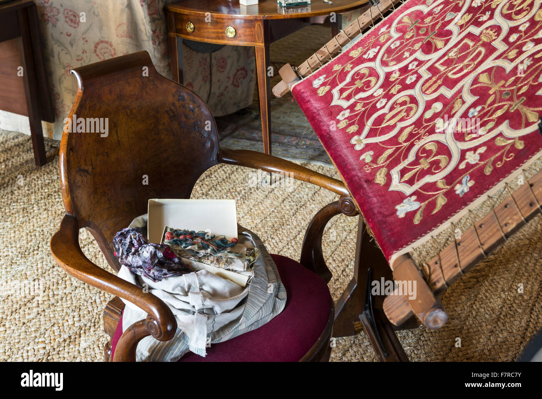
Which of these two is further from the camera: the red velvet seat cushion, the wooden table leg at [31, 89]?
wooden table leg

Width of the wooden table leg at [31, 89] please. I need it in metres.
0.05

The burr walnut chair back at [131, 145] less wide than 0.7 m? Write 1 for yes and 0 for no.
1

how long is the thing, the red velvet seat cushion
I need it in metres.
0.45

